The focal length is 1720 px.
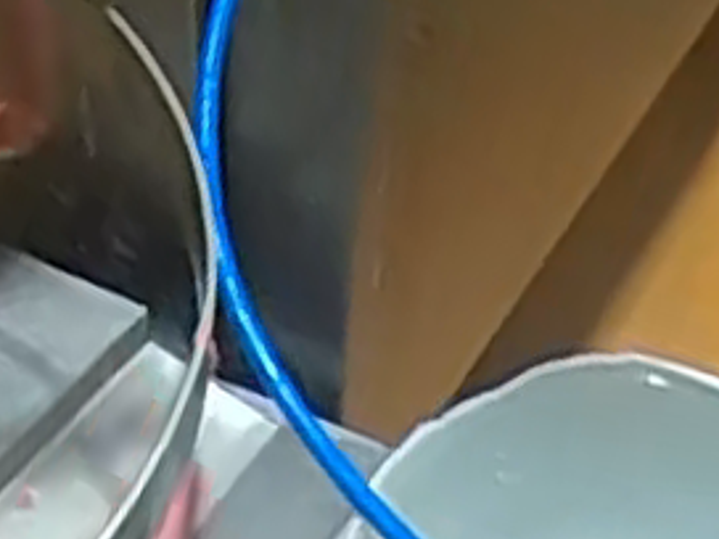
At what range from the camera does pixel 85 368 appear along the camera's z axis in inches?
42.82

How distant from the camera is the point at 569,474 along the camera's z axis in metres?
0.899

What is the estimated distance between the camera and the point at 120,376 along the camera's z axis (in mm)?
1103

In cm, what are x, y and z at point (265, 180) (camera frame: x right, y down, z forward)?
(-6.1, -5.9, 115.2)

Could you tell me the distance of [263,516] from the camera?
1.174m

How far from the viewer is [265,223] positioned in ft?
3.865

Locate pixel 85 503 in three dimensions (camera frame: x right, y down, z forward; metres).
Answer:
(-0.166, 0.144, 1.076)

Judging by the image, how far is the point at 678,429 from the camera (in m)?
0.904

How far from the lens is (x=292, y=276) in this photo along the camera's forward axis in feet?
3.948

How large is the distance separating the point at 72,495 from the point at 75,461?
21 mm

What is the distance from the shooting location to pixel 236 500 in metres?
1.171

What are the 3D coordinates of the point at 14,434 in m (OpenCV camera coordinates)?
(-0.205, 0.099, 1.056)

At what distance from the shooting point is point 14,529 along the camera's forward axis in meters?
1.049
